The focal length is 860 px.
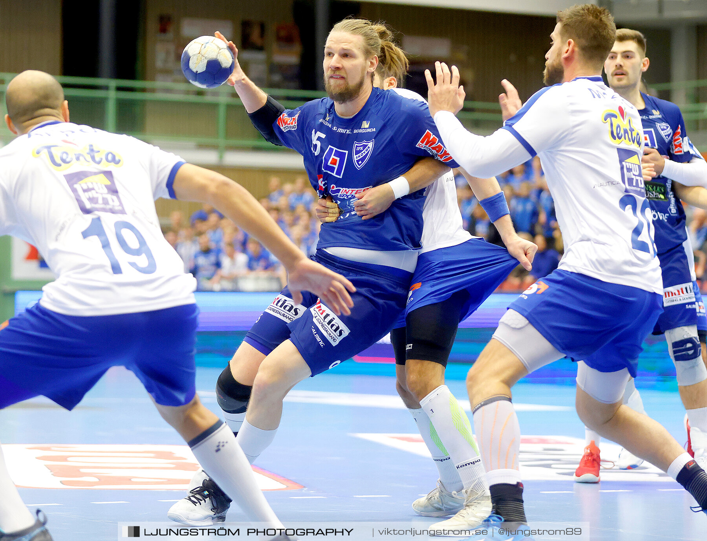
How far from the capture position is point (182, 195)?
327cm

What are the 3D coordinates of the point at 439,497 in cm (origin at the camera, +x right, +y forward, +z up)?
(45, 445, -118)

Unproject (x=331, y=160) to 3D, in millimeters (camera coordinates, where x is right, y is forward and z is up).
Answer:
(-117, 4508, 580)

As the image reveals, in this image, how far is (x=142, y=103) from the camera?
17250mm

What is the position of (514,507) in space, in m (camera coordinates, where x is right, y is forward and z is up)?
(0.63, 3.36, -0.93)

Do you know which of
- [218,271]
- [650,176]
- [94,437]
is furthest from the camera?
[218,271]

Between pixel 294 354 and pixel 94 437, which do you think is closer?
pixel 294 354

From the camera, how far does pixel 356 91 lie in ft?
14.7

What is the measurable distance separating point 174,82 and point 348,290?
18.4m

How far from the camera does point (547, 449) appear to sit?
647cm

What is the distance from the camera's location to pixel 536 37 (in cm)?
2528

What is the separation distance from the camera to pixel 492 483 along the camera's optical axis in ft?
11.3

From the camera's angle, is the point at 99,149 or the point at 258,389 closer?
the point at 99,149

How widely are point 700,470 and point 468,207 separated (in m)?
12.2

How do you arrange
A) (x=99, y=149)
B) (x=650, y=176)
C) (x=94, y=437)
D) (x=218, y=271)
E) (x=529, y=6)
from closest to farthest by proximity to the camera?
(x=99, y=149) → (x=650, y=176) → (x=94, y=437) → (x=218, y=271) → (x=529, y=6)

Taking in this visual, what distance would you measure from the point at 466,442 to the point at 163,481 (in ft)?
6.21

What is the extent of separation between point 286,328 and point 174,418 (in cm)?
123

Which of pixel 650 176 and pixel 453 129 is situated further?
pixel 650 176

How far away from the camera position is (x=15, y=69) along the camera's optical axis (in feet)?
67.7

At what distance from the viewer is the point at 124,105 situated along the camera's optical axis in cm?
1714

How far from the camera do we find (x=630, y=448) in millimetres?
4016

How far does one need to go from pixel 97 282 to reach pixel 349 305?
922 millimetres

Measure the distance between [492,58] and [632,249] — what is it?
22.3 m
